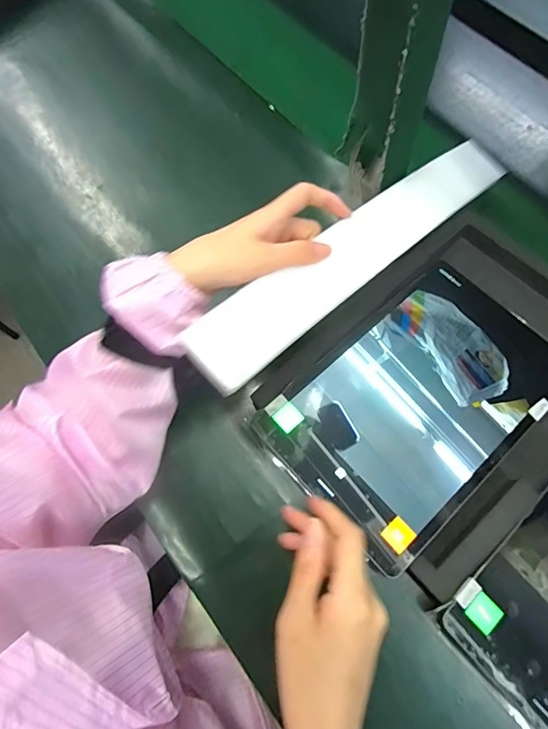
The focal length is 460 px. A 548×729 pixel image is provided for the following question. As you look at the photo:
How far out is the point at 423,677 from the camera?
0.369 metres

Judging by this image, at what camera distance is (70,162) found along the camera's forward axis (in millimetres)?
575

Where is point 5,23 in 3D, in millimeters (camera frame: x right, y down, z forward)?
(-380, -486, 646)

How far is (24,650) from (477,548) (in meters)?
0.304

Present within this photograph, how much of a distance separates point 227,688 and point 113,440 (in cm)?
26.0

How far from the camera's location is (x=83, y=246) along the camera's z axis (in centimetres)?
53.4

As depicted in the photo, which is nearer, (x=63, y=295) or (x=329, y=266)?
(x=329, y=266)

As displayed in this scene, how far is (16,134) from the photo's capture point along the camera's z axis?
0.616 m

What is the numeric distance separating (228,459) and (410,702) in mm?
240

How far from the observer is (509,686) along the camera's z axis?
1.052 ft

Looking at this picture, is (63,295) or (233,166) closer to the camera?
(63,295)

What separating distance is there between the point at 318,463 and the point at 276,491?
0.186ft

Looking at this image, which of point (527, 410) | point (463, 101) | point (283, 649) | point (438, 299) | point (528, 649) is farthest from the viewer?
point (463, 101)

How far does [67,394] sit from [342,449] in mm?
228

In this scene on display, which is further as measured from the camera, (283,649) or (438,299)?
(438,299)

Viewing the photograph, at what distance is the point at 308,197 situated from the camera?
13.98 inches

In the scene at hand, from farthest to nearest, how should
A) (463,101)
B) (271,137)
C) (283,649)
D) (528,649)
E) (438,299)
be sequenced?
(271,137)
(463,101)
(438,299)
(528,649)
(283,649)

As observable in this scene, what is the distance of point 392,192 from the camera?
39.4 cm

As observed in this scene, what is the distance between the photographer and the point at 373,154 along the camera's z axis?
0.391 meters

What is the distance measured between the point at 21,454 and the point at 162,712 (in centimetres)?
18.7

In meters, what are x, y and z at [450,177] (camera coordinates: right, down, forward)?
(0.170, -0.181, 0.426)

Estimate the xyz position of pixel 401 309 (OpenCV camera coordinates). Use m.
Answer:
(0.122, -0.053, 0.429)

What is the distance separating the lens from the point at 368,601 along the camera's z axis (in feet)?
0.893
